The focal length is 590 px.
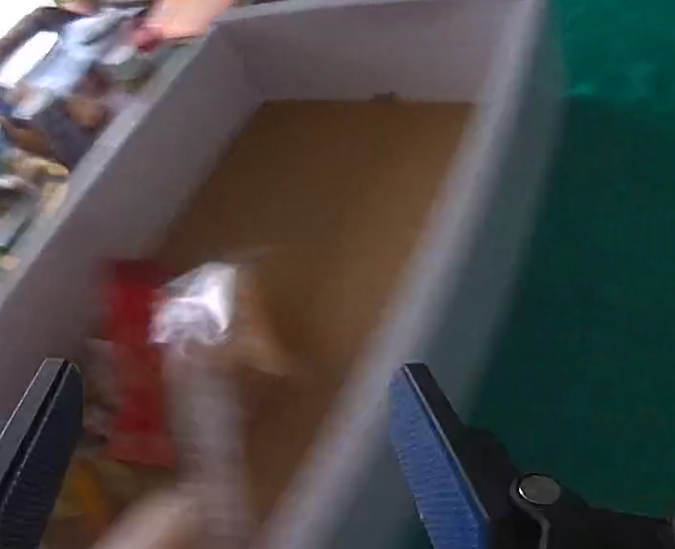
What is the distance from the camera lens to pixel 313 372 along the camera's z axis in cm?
36.6

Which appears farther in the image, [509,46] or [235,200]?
[235,200]

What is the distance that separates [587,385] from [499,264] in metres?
0.086

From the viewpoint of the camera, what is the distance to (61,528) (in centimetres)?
35.2

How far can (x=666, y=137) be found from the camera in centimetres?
36.0

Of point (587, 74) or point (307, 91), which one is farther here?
point (307, 91)

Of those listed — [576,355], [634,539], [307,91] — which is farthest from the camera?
[307,91]

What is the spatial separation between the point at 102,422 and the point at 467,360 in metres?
0.253

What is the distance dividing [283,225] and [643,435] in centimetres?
30.0

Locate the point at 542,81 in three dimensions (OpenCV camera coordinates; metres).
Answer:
(0.142, -0.124, 0.362)

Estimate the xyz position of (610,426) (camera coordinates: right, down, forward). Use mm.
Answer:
(146, 81, 279)

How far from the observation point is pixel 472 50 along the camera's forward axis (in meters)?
0.412

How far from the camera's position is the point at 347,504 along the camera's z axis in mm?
230

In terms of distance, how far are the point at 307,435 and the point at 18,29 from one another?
1.269 meters

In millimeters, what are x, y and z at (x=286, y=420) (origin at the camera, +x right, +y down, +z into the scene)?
(-29, 89, 352)

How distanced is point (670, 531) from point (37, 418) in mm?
109

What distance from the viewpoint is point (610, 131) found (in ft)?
1.263

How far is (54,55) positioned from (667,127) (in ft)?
2.668

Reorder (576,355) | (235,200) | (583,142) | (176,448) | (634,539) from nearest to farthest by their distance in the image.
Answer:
(634,539)
(576,355)
(176,448)
(583,142)
(235,200)

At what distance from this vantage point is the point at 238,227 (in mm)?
472

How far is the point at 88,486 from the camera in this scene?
1.153 ft

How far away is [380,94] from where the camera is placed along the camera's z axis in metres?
0.494

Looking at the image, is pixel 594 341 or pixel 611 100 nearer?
pixel 594 341
